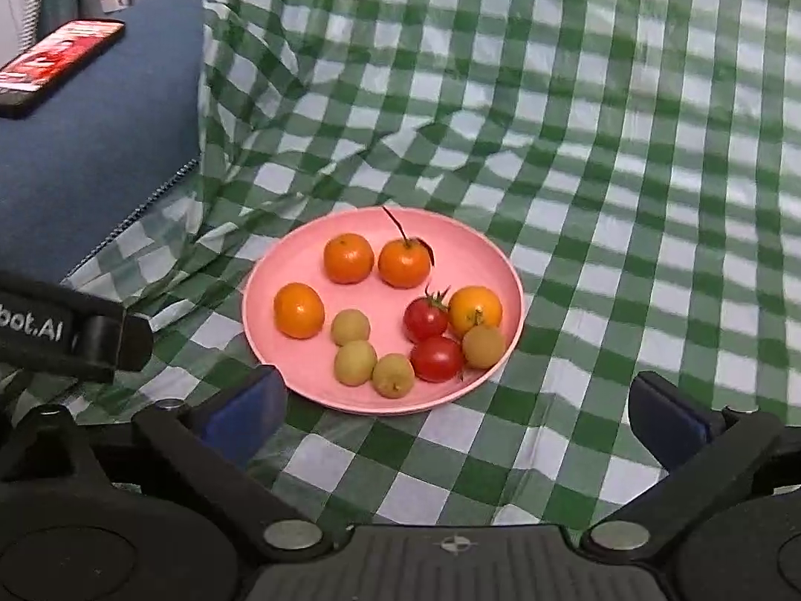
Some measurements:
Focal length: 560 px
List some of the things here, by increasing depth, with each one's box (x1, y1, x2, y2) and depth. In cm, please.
green olive: [372, 353, 415, 399]; 33.6 cm
green olive: [461, 325, 507, 370]; 34.1 cm
red tomato: [409, 335, 464, 383]; 34.3 cm
green olive: [334, 340, 377, 387]; 34.3 cm
orange tomato: [273, 283, 325, 339]; 36.3 cm
green olive: [331, 309, 371, 347]; 36.3 cm
red tomato: [403, 291, 450, 343]; 36.4 cm
orange tomato: [448, 286, 503, 336]; 36.5 cm
orange tomato: [323, 233, 374, 284]; 40.8 cm
orange tomato: [377, 237, 432, 289]; 40.8 cm
pink plate: [242, 206, 525, 415]; 43.5 cm

